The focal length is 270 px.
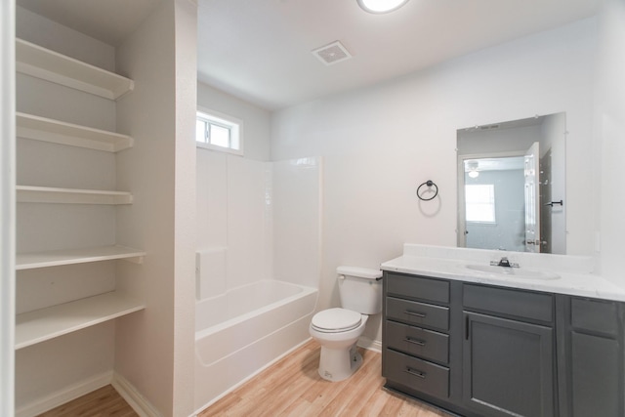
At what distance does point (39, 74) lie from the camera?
1.71m

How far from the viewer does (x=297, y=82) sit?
2.57 metres

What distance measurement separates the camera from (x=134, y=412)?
175cm

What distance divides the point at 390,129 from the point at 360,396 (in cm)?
219

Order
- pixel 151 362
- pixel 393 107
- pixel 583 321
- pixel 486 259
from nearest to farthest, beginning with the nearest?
pixel 583 321 → pixel 151 362 → pixel 486 259 → pixel 393 107

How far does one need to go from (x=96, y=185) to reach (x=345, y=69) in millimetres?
2169

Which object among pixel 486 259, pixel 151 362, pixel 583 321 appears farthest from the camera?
pixel 486 259

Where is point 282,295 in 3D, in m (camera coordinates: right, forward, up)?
(-0.34, 3.07, -0.99)

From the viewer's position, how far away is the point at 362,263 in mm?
2641

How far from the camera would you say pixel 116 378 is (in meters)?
2.01

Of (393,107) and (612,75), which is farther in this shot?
(393,107)

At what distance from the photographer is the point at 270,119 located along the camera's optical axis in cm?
338

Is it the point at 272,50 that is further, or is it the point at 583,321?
the point at 272,50

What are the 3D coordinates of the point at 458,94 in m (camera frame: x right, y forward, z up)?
(1.18, 2.18, 0.92)

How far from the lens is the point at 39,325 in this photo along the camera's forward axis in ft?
4.93

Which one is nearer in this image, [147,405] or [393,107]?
[147,405]

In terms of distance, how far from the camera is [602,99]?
160cm

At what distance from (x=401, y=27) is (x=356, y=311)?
2256 millimetres

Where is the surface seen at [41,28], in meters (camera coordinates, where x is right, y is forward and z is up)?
(-1.73, 1.72, 1.15)

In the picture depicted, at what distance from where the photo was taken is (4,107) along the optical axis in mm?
326

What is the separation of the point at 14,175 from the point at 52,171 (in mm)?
2016

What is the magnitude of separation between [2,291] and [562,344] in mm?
2099

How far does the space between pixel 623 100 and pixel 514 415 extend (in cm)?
178
